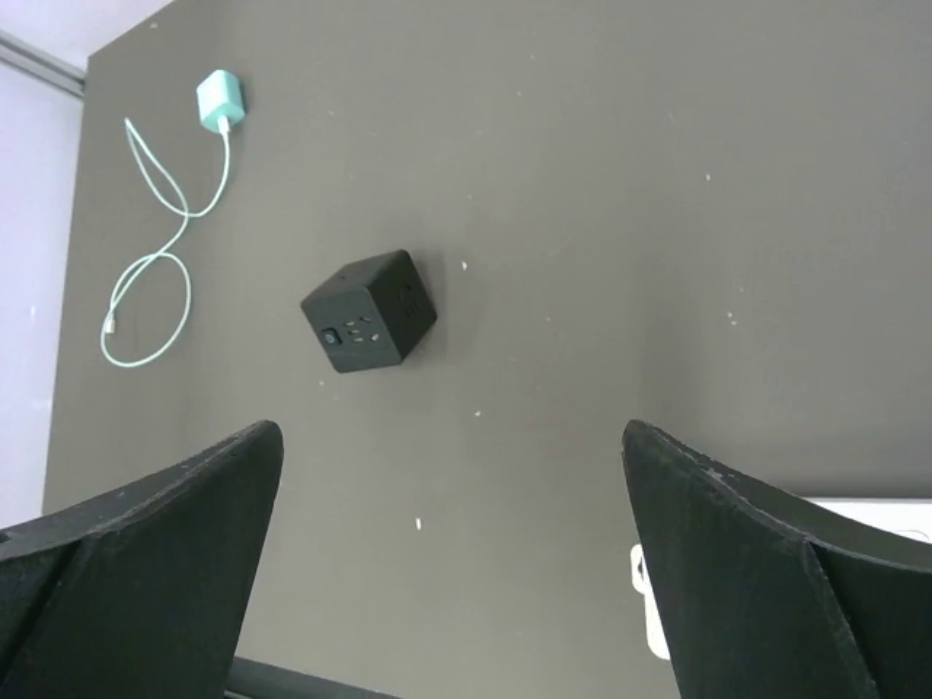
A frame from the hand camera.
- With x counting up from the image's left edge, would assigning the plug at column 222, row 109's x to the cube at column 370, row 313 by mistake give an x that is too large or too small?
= too small
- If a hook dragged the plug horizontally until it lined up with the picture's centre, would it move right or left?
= right
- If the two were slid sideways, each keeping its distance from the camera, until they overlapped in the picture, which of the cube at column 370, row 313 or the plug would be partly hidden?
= the plug
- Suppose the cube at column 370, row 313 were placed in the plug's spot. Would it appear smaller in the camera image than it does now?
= yes
